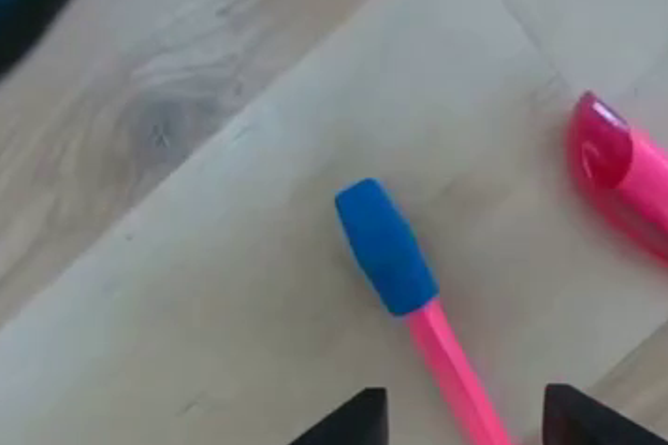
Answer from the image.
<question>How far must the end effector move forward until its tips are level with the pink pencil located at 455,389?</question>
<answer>I'd say 12 millimeters.</answer>
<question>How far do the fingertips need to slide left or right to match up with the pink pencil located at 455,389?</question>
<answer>2 millimeters left.</answer>
